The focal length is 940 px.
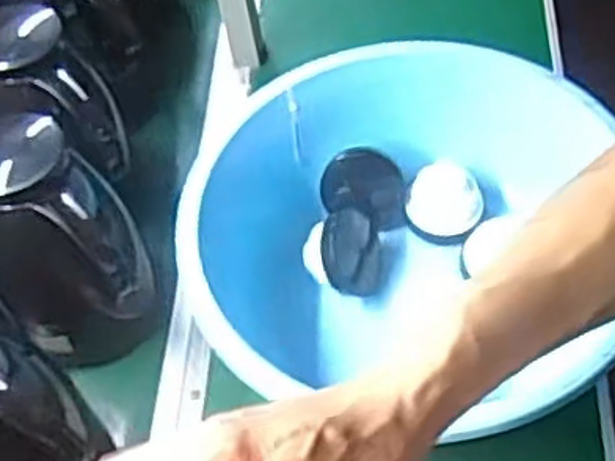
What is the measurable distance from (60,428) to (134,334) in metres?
0.22

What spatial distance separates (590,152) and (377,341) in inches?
11.73

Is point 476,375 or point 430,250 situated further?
point 430,250

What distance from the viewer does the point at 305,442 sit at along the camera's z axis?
37.5cm

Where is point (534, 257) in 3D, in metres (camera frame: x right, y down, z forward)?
(0.099, 0.012, 0.407)

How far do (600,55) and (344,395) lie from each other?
2072 mm

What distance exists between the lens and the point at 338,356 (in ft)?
2.68

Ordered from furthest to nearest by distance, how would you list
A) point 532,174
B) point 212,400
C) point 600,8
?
1. point 600,8
2. point 532,174
3. point 212,400

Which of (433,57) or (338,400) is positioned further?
(433,57)

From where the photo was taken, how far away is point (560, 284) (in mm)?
405

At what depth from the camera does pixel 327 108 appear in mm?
841

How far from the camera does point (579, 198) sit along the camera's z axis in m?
0.41

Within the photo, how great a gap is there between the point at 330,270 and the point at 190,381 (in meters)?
0.15

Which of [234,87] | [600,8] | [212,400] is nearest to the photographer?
[212,400]

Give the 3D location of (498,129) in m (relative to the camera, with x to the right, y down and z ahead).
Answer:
(0.183, -0.097, 0.892)

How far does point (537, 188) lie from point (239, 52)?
14.20 inches

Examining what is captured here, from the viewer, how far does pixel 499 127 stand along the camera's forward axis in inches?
35.13

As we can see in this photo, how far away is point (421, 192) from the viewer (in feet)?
2.89

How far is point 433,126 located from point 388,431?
1.737ft

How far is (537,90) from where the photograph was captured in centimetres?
88.1

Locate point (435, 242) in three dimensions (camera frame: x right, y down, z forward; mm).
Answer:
(118, 11, 861)

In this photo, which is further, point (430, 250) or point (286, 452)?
point (430, 250)

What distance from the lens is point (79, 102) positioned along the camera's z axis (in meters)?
0.79
